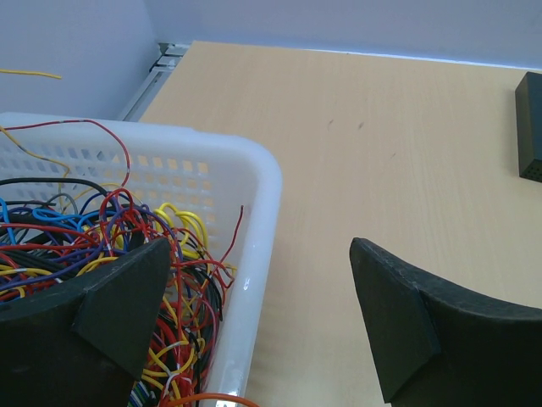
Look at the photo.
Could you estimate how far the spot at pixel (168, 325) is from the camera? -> 0.168 meters
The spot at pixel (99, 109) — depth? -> 0.402 meters
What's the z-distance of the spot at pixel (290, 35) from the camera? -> 0.467 meters
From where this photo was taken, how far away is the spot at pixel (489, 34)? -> 0.416 meters
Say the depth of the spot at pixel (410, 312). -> 0.088 meters
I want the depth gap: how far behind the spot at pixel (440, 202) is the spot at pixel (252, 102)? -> 0.095 meters
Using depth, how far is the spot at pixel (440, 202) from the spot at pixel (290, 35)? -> 0.319 meters
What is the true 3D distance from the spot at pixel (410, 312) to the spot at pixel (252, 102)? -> 0.349 meters
